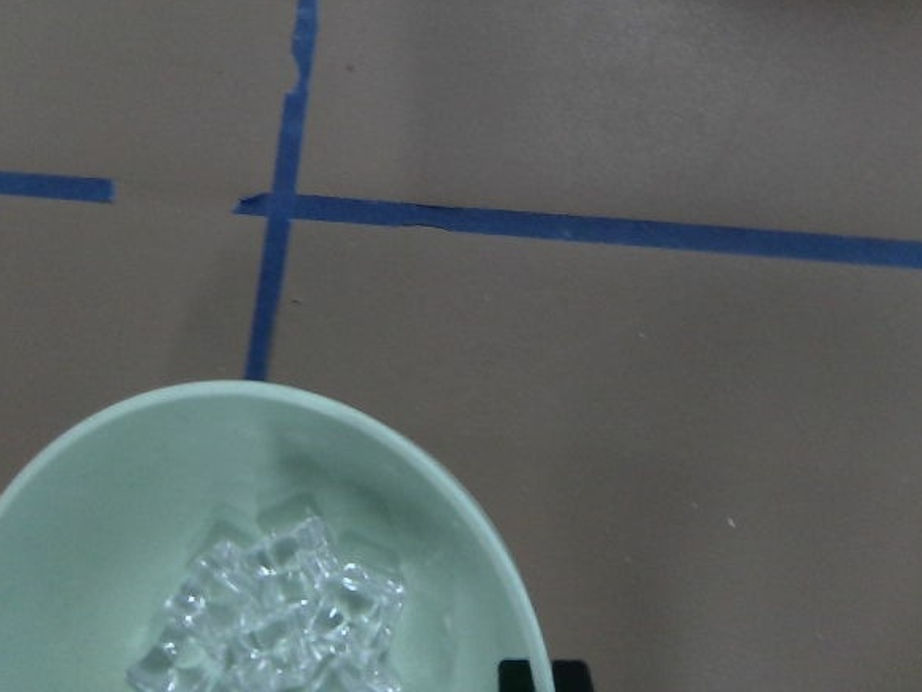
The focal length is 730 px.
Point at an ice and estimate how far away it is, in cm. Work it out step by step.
Pixel: (273, 616)
Edges: (165, 604), (400, 604)
Size in pixels = 400 - 165 = 235 px
Actual size ≈ 6.5 cm
Depth = focal length × actual size / size in pixels = 730 × 6.5 / 235 = 20.2 cm
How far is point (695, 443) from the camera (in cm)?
26.2
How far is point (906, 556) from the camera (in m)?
0.251
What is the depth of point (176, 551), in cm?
20.3
